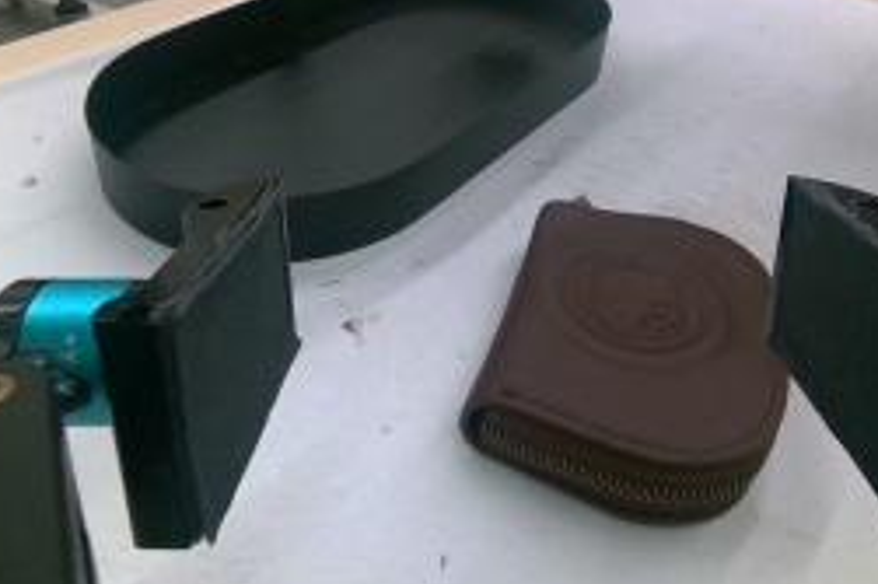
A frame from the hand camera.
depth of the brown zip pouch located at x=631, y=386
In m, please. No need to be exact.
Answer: 0.21 meters
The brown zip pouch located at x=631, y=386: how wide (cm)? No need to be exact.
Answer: 8 centimeters
